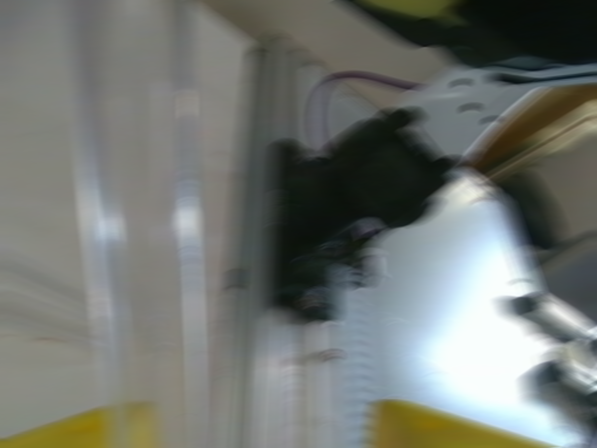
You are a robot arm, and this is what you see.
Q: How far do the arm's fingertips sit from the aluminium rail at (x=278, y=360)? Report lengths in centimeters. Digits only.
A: 27.4
